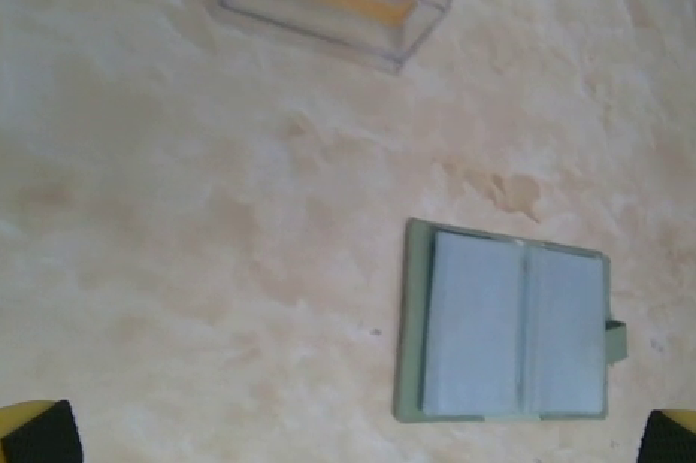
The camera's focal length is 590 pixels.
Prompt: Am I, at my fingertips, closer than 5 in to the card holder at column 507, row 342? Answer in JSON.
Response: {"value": false}

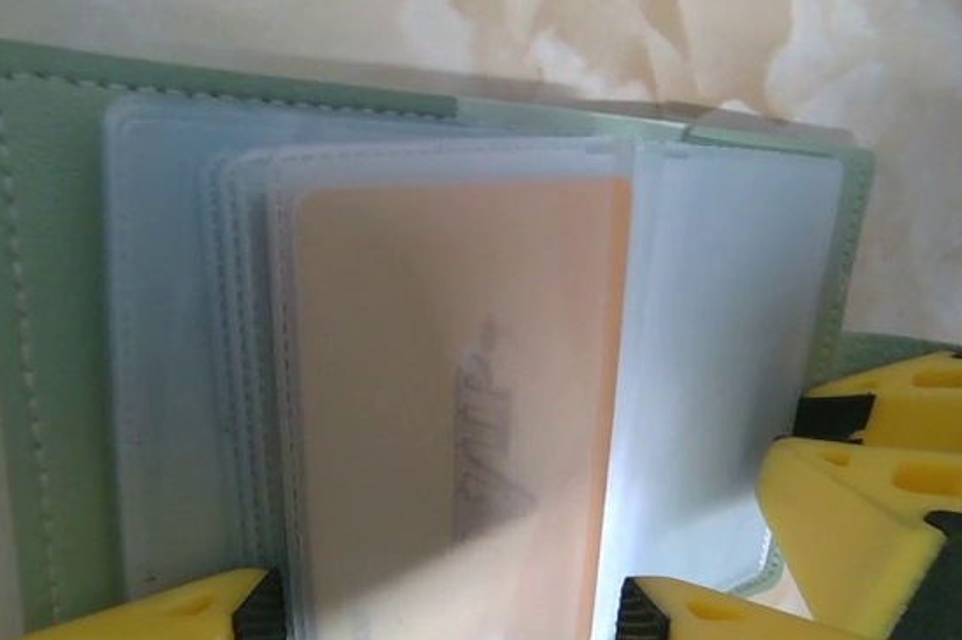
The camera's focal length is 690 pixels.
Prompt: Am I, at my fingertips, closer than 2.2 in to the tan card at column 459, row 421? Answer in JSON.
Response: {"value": true}

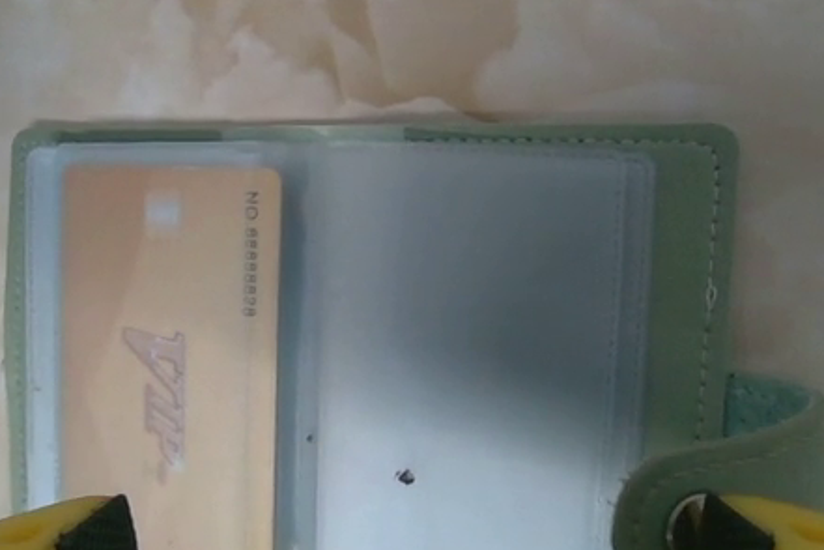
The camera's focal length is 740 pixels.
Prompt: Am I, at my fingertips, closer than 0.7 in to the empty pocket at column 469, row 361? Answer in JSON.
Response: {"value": false}

